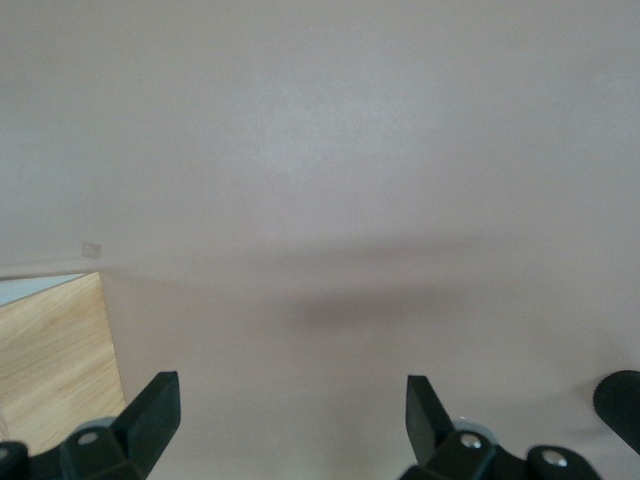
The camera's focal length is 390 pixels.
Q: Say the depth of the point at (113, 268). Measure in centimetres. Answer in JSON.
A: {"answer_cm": 58.1}
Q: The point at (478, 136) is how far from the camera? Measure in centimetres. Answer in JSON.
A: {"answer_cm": 52.3}
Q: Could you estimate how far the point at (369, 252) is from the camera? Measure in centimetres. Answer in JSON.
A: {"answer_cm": 55.8}
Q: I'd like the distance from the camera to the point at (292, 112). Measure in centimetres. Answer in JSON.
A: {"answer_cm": 52.9}
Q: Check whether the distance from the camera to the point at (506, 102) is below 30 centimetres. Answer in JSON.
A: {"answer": false}
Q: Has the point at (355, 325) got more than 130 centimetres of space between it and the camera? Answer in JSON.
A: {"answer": false}
